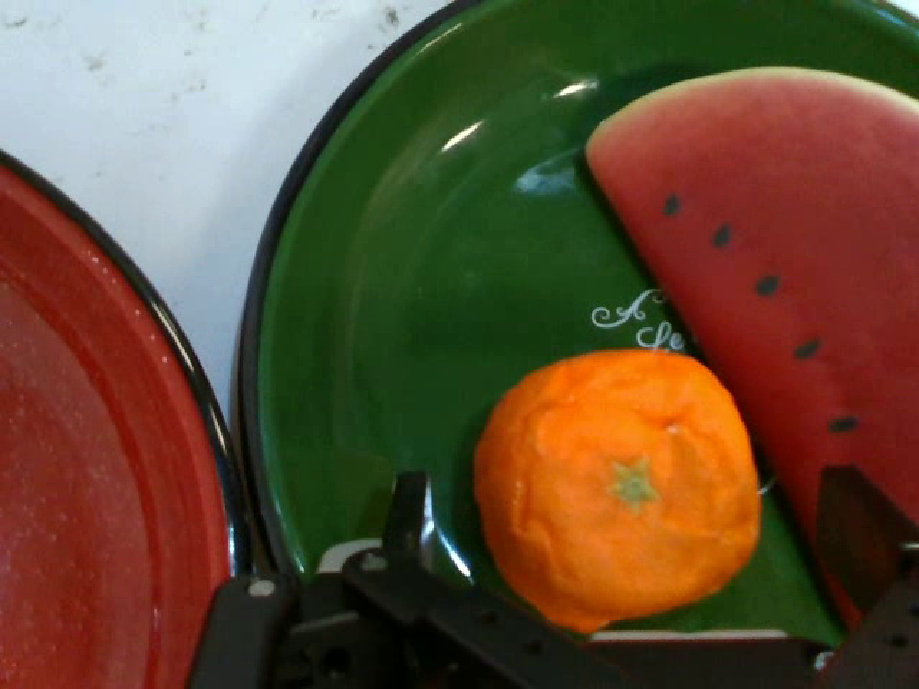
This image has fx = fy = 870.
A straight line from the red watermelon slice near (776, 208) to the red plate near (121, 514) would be 6.7 inches long.
